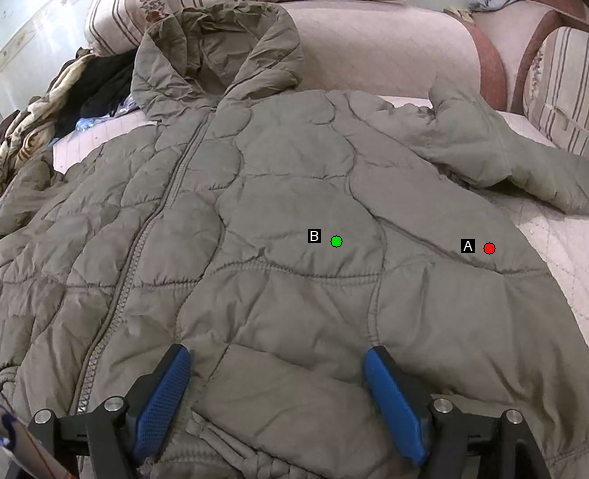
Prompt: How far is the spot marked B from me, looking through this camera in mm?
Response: 141

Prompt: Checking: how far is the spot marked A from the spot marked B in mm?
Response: 89

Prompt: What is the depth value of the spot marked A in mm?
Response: 126

